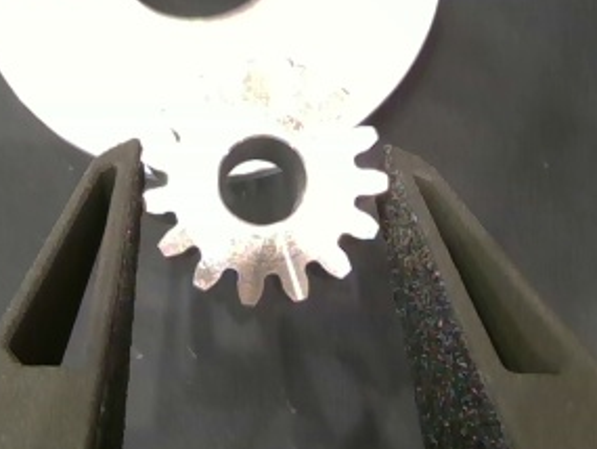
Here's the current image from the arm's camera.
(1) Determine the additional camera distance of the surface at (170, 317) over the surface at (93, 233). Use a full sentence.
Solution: The distance from the camera to the surface at (170, 317) minus the distance to the surface at (93, 233) comes out to 0.085 m.
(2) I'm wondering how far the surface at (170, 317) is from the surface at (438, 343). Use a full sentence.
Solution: The segment joining the surface at (438, 343) and the surface at (170, 317) has a length of 0.104 m.
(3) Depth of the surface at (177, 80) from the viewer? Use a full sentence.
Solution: The estimated depth of the surface at (177, 80) from the camera is 0.185 m.
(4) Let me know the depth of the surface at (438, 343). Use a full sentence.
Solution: In this image, the depth of the surface at (438, 343) is roughly 0.094 m.
